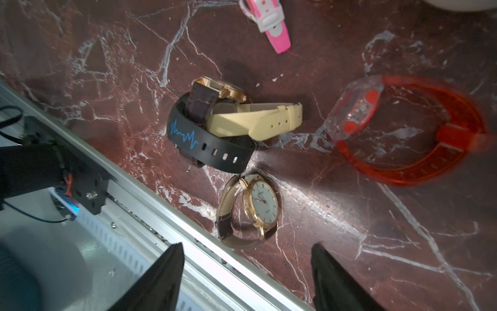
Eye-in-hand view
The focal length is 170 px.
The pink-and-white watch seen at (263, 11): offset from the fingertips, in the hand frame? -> 12 mm to the right; 115 mm up; 81 mm forward
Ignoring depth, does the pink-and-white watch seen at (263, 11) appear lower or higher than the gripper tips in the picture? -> higher
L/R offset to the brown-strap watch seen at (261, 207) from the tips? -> 13 mm to the right
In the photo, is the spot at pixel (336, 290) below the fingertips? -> yes
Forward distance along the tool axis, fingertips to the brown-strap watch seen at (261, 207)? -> about 47 mm
